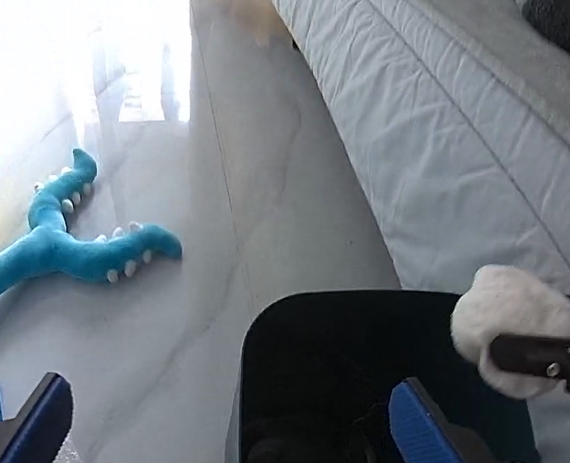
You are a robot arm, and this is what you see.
Estimate depth: the floor located at (176, 331).
A) 0.374 metres B) 0.249 metres C) 0.561 metres

C

Work out which of the dark bin located at (381, 452) and the spot at (252, 249) is closer to the camera.
A) the dark bin located at (381, 452) B) the spot at (252, 249)

A

How far does the spot at (8, 49) lie from the point of view of this shot?
A) 0.424 metres B) 0.959 metres C) 0.638 metres D) 0.282 metres

B

How far apart are the floor located at (176, 331) and the dark bin located at (381, 452) in real space, point to point?
A) 0.314 metres B) 0.214 metres C) 0.458 metres

A

is the spot at (456, 444) nearer to camera compared to the spot at (150, 9)
A) No B) Yes

B

